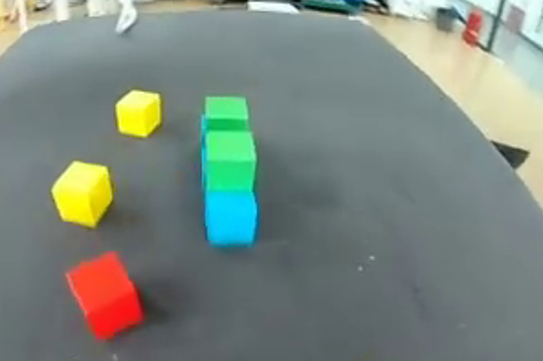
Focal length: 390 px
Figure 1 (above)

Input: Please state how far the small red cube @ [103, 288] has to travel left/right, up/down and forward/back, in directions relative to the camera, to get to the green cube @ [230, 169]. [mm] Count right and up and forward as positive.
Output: 66, 68, 39
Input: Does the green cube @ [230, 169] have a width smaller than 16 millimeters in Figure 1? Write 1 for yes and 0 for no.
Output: 0
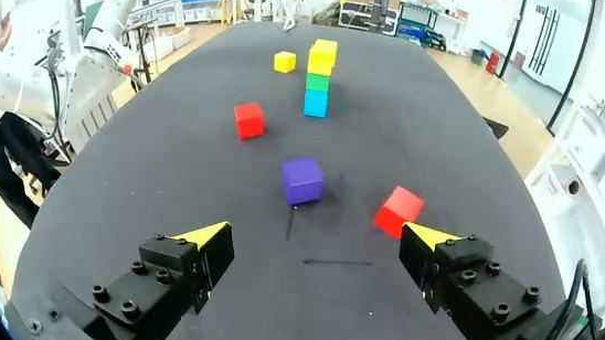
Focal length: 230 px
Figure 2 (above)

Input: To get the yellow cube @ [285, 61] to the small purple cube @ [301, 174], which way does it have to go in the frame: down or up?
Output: down
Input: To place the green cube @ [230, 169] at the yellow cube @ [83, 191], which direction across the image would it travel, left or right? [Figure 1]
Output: left
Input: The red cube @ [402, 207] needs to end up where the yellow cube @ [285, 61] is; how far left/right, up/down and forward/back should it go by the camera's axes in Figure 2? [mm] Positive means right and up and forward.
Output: -138, 207, 228
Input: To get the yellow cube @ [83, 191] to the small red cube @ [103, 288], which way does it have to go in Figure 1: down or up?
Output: down
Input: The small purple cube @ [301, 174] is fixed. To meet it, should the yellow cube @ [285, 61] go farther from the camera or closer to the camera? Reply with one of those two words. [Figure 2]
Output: closer
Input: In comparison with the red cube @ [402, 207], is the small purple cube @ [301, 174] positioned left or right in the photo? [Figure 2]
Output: left
